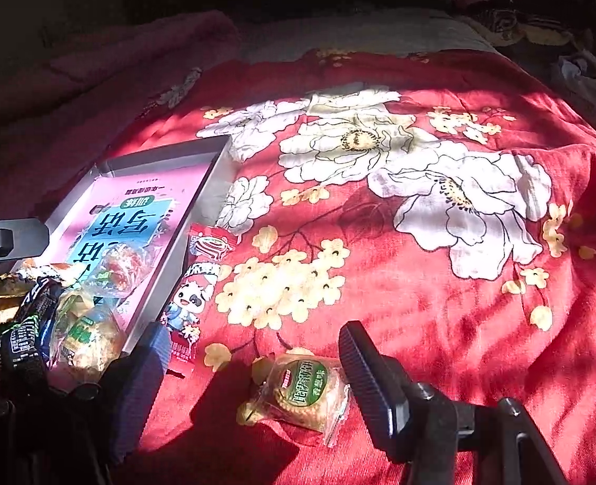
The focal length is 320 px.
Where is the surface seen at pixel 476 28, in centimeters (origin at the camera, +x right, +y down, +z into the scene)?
(81.5, -91.2, 102.4)

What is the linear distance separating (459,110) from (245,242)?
0.984ft

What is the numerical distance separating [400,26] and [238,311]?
1.06m

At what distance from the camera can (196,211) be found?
0.823 ft

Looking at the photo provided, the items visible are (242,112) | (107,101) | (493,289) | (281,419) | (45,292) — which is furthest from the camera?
(107,101)

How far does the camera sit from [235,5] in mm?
1625

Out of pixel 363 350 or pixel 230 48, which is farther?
pixel 230 48

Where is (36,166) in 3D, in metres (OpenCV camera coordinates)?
(-0.417, -0.125, 0.386)

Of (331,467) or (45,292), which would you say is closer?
(331,467)

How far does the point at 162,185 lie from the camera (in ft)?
1.12

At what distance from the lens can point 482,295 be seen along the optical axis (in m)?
0.17

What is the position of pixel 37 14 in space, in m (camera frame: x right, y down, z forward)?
(-1.935, -1.809, 1.396)

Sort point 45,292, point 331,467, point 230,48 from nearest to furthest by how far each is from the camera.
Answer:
point 331,467 → point 45,292 → point 230,48

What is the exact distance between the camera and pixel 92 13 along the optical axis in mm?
1707

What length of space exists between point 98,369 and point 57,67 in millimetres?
828

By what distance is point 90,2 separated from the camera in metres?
1.65

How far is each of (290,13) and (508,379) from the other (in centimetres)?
204.7

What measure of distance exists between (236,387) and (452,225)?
6.64 inches

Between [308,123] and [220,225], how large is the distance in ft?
0.57

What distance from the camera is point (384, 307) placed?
7.30 inches

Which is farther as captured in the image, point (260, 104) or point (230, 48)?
point (230, 48)

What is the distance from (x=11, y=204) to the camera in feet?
1.15

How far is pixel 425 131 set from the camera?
0.29 m
